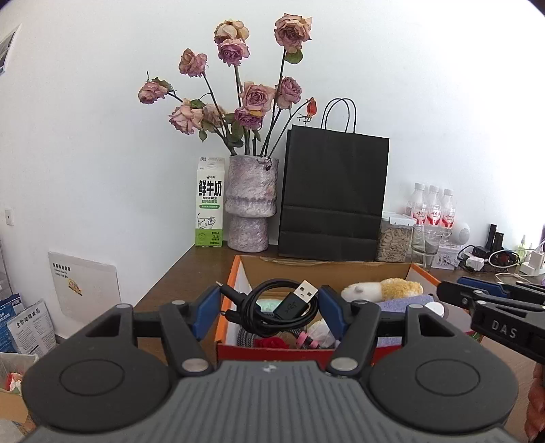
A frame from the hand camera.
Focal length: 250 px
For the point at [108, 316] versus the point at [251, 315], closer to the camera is the point at [108, 316].
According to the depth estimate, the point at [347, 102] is 64.2 centimeters from the camera.
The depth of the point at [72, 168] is 72.1 centimeters.
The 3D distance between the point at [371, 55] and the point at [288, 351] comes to 80.8 centimeters.
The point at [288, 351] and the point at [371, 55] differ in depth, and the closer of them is the point at [288, 351].
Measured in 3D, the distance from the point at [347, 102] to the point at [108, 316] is 74.3 centimeters.
